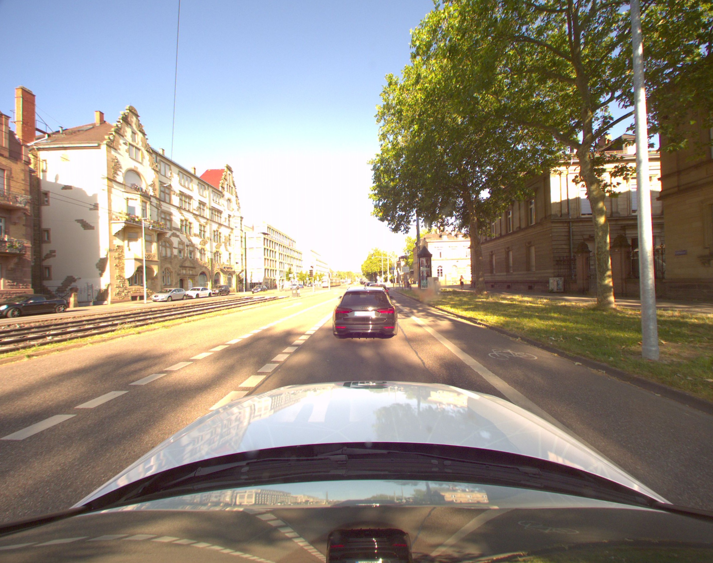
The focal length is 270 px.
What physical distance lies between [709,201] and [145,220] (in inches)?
1713

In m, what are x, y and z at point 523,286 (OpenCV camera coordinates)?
(14.39, 0.62, 23.77)

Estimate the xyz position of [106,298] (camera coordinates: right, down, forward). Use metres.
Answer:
(-25.68, 1.81, 26.86)

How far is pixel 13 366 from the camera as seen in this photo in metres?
5.03

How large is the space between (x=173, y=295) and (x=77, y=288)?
8.20 m

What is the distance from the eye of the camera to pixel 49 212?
27082mm

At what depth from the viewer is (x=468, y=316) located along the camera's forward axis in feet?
35.2

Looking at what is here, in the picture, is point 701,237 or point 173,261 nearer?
point 701,237

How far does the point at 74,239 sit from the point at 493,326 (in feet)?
126

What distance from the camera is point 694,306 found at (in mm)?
9260

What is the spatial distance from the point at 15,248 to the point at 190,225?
21.7 m

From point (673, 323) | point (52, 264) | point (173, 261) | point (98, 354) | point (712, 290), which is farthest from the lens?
point (173, 261)

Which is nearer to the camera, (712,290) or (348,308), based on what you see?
(348,308)

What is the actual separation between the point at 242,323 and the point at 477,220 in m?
20.0

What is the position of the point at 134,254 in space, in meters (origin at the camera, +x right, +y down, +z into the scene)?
(-24.78, -2.71, 29.11)

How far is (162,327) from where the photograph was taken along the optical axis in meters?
9.03

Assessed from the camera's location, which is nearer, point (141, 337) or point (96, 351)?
point (96, 351)

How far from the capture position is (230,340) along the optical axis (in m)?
7.26

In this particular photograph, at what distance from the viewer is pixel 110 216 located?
89.4ft

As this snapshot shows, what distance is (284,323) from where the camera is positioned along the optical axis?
1024 cm

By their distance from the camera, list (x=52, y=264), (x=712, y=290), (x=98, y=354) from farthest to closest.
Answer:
(x=52, y=264)
(x=712, y=290)
(x=98, y=354)

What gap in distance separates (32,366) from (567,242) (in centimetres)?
2631

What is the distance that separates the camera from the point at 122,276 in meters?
28.4
